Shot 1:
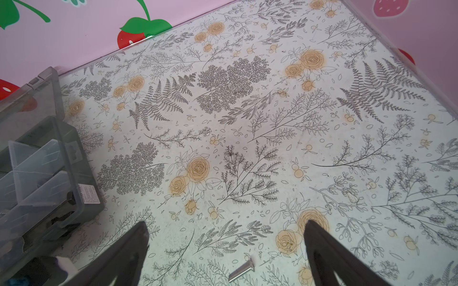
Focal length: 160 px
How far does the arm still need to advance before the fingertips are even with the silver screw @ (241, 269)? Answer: 2.2 in
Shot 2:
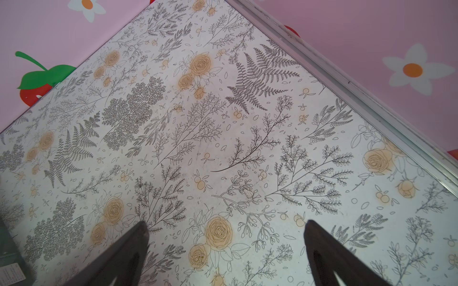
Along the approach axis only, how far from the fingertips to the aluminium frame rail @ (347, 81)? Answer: 9.0 in
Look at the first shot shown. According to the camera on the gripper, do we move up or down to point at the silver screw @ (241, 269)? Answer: down
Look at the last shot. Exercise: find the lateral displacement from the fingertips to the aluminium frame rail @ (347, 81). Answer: 8.2 in right
